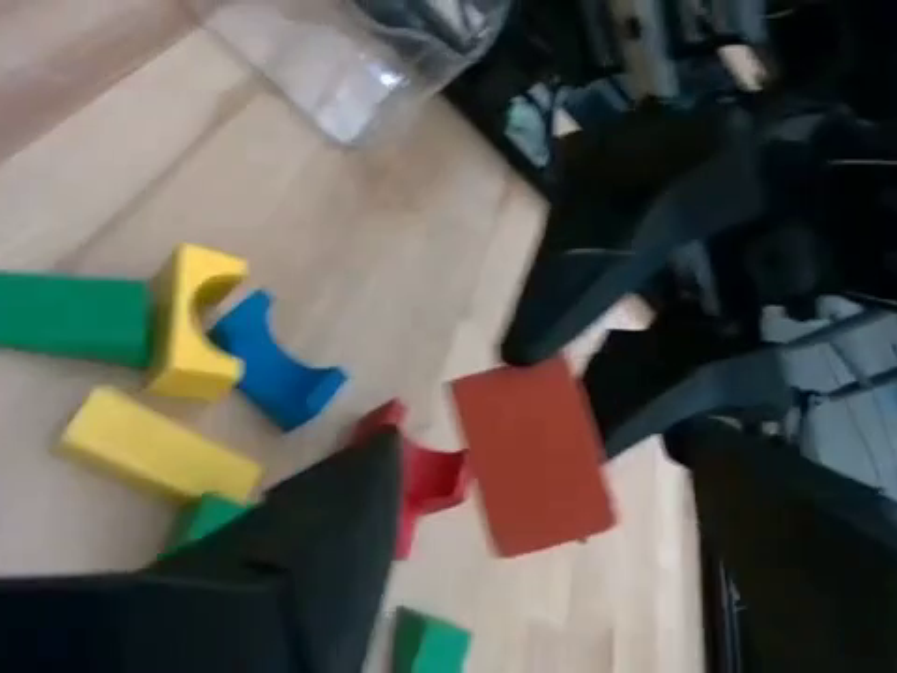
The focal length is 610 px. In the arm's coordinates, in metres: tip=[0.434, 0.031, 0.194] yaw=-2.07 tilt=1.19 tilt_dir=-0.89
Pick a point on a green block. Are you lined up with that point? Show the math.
Green block: pixel (68, 316)
Spot straight below the gripper: (155, 631)
Error right in the image: about -0.073 m
Error up in the image: about 0.098 m
Image right, in the arm's axes = (cos(yaw), sin(yaw)) = (cos(-2.07), sin(-2.07)) = (-0.479, -0.878)
Image up, in the arm's axes = (-sin(yaw), cos(yaw)) = (0.878, -0.479)
Move = error right * image right + error up * image up = -0.073 * (-0.479, -0.878) + 0.098 * (0.878, -0.479) = (0.121, 0.017) m
New position = tip + move = (0.434, 0.031) + (0.121, 0.017) = (0.555, 0.048) m
Distance to move = sqrt(0.121^2 + 0.017^2) = 0.122 m
Lined up (within 0.02 m)? 0.122 >= 0.02, so no
